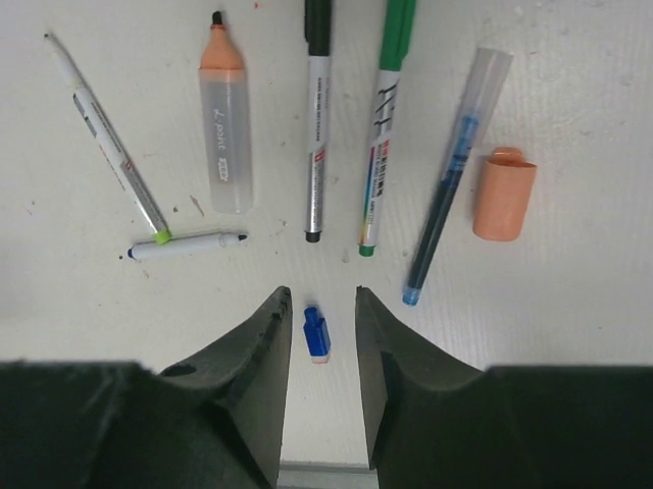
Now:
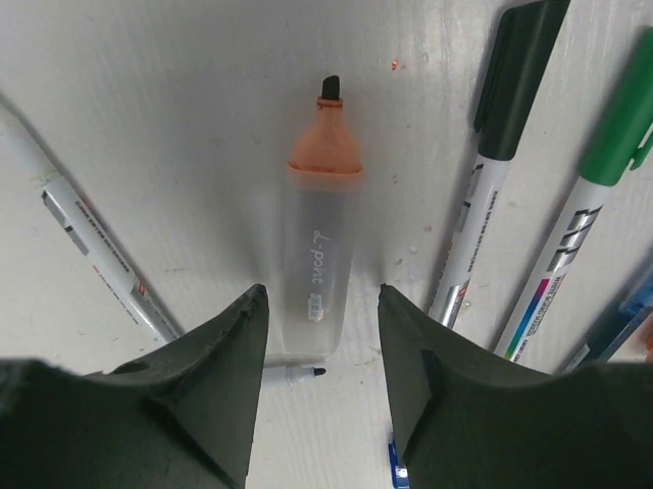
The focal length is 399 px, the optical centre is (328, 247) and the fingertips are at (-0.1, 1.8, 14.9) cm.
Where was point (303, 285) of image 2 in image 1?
[214, 153]
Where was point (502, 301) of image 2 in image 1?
[358, 175]
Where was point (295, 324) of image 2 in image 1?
[215, 186]
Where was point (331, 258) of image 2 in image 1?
[228, 129]
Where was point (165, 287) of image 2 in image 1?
[144, 168]
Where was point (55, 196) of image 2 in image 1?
[80, 97]
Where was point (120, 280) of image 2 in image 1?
[115, 156]
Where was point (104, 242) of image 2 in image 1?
[106, 130]
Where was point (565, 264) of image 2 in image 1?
[385, 132]
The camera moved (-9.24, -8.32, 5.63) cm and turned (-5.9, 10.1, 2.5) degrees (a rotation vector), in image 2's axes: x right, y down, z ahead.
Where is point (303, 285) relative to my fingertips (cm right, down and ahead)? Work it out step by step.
Match in image 1: (214, 153)
Lens distortion: small
With the camera's turn undone = (214, 153) rotated by (5.9, -10.1, -2.5) degrees = (122, 107)
Parallax in x = 122 - 303 = -181 px
Pixels from centre = 122 - 328 = -206 px
Depth = (focal length × move right - pixels from centre × move ahead) / parallax = (399 × (-9.24) - (-206) × 5.63) / (-181) = (-3686.76 - (-1159.78)) / (-181) = -2526.98 / (-181) = 14.0 cm
Right of the camera = (x - centre x) × depth / focal length = (303 - 328) × 14.0 / 399 = -0.9 cm
Down from the camera = (y - centre y) × depth / focal length = (285 - 247) × 14.0 / 399 = 1.3 cm
From the fingertips = (right, down, depth) - fingertips = (-0.9, 1.3, 14.0) - (-0.1, 1.8, 14.9) = (-0.8, -0.5, -0.9) cm
If I closed now, would that point be between the fingertips? yes
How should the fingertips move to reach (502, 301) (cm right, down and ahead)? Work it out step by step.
Match in image 1: (358, 175)
Lens distortion: small
With the camera's turn undone = (358, 175) rotated by (5.9, -10.1, -2.5) degrees = (283, 132)
Parallax in x = 283 - 502 = -219 px
Pixels from centre = 283 - 328 = -45 px
Depth = (focal length × move right - pixels from centre × move ahead) / parallax = (399 × (-9.24) - (-45) × 5.63) / (-219) = (-3686.76 - (-253.35)) / (-219) = -3433.41 / (-219) = 15.7 cm
Right of the camera = (x - centre x) × depth / focal length = (502 - 328) × 15.7 / 399 = 6.8 cm
Down from the camera = (y - centre y) × depth / focal length = (301 - 247) × 15.7 / 399 = 2.1 cm
From the fingertips = (right, down, depth) - fingertips = (6.8, 2.1, 15.7) - (-0.1, 1.8, 14.9) = (6.9, 0.3, 0.8) cm
If I closed now, would that point be between the fingertips? no
